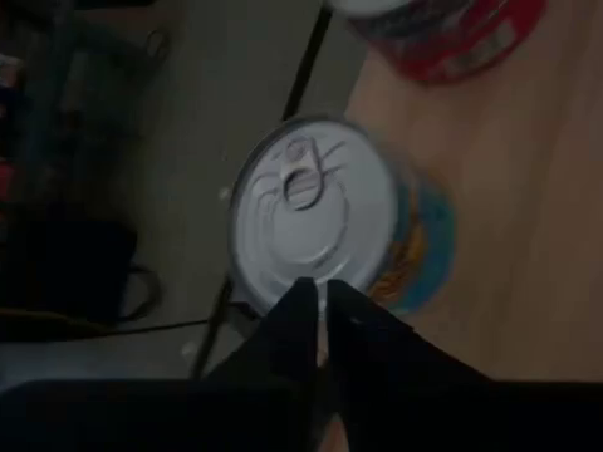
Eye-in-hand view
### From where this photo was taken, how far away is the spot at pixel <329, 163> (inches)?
about 5.9 in

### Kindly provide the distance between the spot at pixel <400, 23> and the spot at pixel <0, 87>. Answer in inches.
about 92.2 in

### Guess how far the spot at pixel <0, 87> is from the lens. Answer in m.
about 1.880 m

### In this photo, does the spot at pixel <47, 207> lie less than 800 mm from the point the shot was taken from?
no

